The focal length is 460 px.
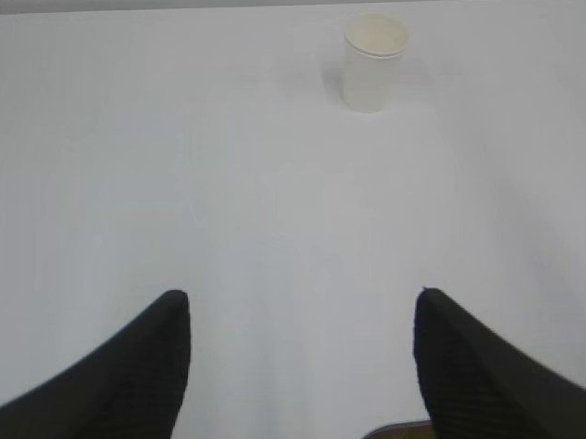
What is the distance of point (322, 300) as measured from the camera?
1.281ft

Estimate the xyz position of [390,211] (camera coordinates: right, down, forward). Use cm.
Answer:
(9.6, -0.8, 44.9)

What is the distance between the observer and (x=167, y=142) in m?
0.496

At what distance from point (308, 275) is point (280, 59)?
320 millimetres

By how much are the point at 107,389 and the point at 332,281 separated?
0.333m

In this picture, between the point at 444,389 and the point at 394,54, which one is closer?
the point at 444,389

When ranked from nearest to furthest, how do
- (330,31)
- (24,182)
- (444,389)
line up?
1. (444,389)
2. (24,182)
3. (330,31)

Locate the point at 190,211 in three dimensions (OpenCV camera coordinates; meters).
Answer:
(-0.099, -0.008, 0.442)

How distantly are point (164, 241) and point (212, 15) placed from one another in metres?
0.381

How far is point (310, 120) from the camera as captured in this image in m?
0.525

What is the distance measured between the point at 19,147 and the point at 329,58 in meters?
0.379

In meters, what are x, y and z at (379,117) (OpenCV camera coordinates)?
(0.100, -0.119, 0.530)

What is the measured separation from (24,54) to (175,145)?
26.5 cm

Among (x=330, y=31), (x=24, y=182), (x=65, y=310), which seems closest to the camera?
(x=65, y=310)

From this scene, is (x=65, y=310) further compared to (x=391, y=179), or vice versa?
(x=391, y=179)

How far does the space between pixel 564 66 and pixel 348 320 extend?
47.2 cm

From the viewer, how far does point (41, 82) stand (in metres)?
0.549

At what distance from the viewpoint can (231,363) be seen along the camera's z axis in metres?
0.357

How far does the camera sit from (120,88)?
1.792 ft

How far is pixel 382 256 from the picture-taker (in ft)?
1.372

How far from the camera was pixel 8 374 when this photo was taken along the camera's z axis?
13.72 inches

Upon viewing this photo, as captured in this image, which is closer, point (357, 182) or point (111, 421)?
point (111, 421)

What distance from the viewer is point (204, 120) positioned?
518 millimetres
